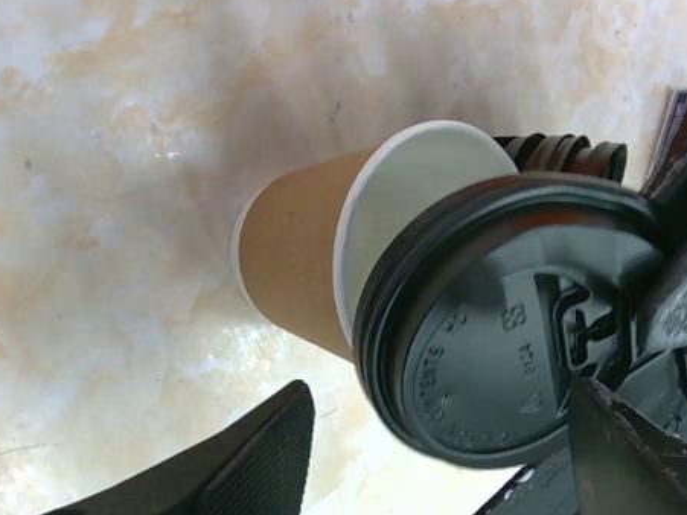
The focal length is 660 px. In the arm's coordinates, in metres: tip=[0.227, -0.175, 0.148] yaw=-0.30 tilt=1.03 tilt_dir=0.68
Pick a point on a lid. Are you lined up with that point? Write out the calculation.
Lid: pixel (494, 317)
Where the gripper would land if lowered straight down: (397, 385)
Error right in the picture ≈ 0.018 m
Error up in the picture ≈ 0.016 m
Picture right, in the arm's axes = (cos(yaw), sin(yaw)) = (cos(-0.30), sin(-0.30)) = (0.955, -0.296)
Picture up, in the arm's axes = (-sin(yaw), cos(yaw)) = (0.296, 0.955)
Move = error right · picture right + error up · picture up = 0.018 · (0.955, -0.296) + 0.016 · (0.296, 0.955) = (0.022, 0.010) m
New position = tip + move = (0.227, -0.175) + (0.022, 0.010) = (0.249, -0.165) m
Length of the move = √(0.022² + 0.010²) = 0.024 m
Lined up (within 0.02 m)? 0.024 ≥ 0.02, so no
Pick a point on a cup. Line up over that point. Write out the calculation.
Cup: pixel (319, 224)
Where the gripper would land if lowered straight down: (397, 385)
Error right in the picture ≈ 0.008 m, ignoring height (the point only appears left of the landing spot because of the viewpoint)
Error up in the picture ≈ 0.041 m
Picture right, in the arm's axes = (cos(yaw), sin(yaw)) = (cos(-0.30), sin(-0.30)) = (0.955, -0.296)
Picture up, in the arm's axes = (-sin(yaw), cos(yaw)) = (0.296, 0.955)
Move = error right · picture right + error up · picture up = 0.008 · (0.955, -0.296) + 0.041 · (0.296, 0.955) = (0.020, 0.037) m
New position = tip + move = (0.227, -0.175) + (0.020, 0.037) = (0.247, -0.138) m
Length of the move = √(0.020² + 0.037²) = 0.042 m
Lined up before moving (within 0.02 m)? 0.042 ≥ 0.02, so no
